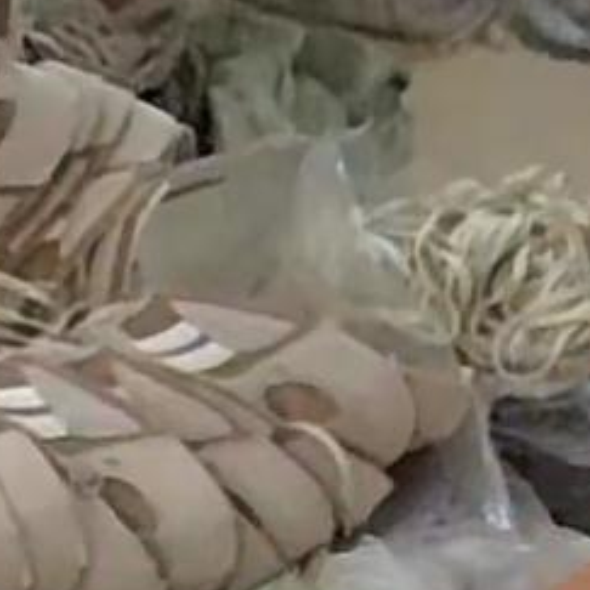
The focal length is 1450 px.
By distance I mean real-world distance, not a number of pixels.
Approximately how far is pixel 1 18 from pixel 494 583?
0.549 meters

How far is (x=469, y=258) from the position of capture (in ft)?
2.986

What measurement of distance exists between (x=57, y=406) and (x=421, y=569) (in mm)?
222

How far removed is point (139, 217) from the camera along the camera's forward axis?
101.1cm

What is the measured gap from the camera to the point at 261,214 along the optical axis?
104.2 centimetres

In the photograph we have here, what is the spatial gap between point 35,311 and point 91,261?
0.278 feet

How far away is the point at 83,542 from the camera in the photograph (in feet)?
2.490

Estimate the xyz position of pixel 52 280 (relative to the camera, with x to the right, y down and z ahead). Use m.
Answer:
(-0.150, -0.008, 0.930)

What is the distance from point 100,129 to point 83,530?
31.1 cm

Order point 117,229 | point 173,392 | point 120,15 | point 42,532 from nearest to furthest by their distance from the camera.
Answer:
point 42,532
point 173,392
point 117,229
point 120,15

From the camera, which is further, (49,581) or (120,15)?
(120,15)

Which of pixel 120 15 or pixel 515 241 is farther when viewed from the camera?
pixel 120 15

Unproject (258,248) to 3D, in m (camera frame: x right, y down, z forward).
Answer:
(-0.025, -0.032, 1.055)

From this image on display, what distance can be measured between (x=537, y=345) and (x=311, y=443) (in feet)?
0.515

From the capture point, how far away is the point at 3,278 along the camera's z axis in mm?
932

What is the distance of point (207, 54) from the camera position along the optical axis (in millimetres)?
1346

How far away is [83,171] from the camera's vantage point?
0.941 m

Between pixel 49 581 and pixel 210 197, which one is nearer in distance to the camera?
pixel 49 581

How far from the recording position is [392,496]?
85.4 centimetres

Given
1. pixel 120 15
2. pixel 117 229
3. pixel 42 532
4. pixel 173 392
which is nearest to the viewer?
pixel 42 532

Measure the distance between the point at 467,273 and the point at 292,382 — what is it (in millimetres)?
147

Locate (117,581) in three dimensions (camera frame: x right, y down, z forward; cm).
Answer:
(-9.5, 15.3, 78.0)

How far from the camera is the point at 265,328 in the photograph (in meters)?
0.850
